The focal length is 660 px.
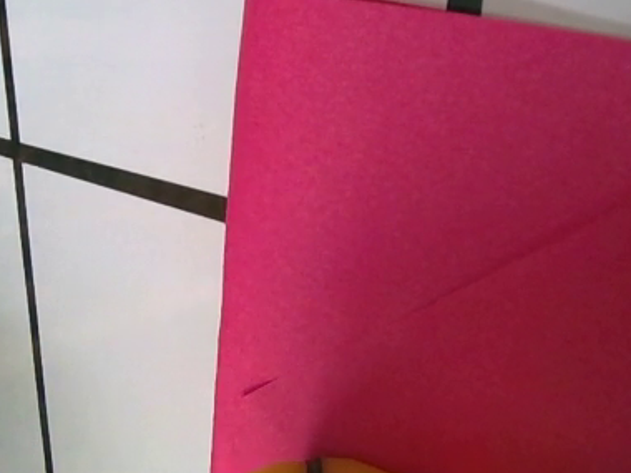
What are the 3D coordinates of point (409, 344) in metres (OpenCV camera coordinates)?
(0.011, 0.013, 0.077)

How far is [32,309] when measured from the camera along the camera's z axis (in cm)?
14.5

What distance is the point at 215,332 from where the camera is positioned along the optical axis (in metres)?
0.104

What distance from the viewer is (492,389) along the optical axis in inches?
2.83

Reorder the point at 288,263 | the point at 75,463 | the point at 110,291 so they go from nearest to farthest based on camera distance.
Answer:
the point at 288,263, the point at 110,291, the point at 75,463

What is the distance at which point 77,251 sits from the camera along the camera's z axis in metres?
0.127

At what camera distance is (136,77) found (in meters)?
0.103

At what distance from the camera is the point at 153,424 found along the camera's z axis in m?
0.122

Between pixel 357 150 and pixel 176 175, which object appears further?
pixel 176 175

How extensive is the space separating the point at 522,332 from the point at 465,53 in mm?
29

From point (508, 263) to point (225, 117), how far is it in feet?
0.149

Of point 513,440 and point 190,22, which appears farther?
point 190,22

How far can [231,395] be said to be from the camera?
0.101 metres

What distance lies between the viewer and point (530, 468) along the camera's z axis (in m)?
0.071

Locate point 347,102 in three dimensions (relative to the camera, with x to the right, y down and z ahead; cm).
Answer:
(0.4, -1.5, 7.5)

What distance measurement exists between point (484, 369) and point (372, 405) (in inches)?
0.68

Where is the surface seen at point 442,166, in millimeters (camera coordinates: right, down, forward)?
(13, -7, 70)

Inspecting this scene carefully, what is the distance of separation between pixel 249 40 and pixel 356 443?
0.054 m

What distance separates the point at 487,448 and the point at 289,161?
41 mm

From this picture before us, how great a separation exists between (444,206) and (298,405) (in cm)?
3.8

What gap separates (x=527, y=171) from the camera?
2.52 inches

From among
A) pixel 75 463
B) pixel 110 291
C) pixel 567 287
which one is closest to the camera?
pixel 567 287
